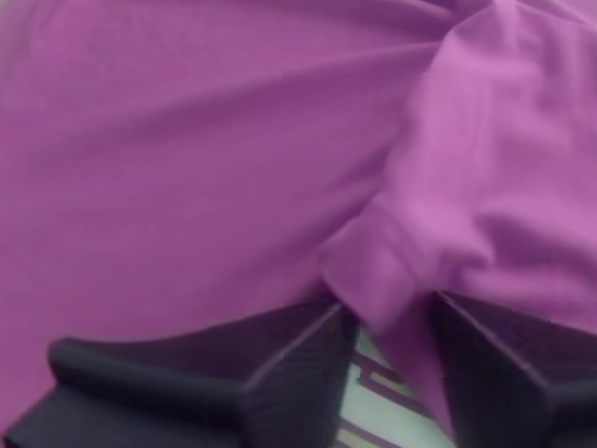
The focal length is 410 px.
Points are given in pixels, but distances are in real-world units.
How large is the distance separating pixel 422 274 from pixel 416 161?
0.104ft

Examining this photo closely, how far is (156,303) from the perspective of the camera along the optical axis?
0.434 feet

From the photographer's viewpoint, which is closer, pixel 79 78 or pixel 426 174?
pixel 426 174

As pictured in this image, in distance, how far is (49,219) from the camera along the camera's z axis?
0.158 meters

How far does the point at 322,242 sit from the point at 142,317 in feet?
0.225

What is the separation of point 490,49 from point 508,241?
67 millimetres

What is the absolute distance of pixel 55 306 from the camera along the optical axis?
0.143 meters

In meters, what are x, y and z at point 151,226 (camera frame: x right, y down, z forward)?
(-0.053, 0.002, 0.142)

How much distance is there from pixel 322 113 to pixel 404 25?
0.154 feet

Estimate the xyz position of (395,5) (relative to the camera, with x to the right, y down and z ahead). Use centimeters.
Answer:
(3.3, -8.4, 13.7)

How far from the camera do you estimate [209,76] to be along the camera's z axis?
6.16 inches

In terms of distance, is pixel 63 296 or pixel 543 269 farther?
pixel 63 296

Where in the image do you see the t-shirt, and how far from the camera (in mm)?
[423,230], 102 mm

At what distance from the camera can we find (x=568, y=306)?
0.309ft

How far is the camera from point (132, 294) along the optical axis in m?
0.136

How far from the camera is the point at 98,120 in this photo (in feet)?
0.547

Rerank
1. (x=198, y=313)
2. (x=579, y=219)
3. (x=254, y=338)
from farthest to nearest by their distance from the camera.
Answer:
(x=198, y=313) > (x=579, y=219) > (x=254, y=338)

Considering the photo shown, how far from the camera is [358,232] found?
0.360 ft
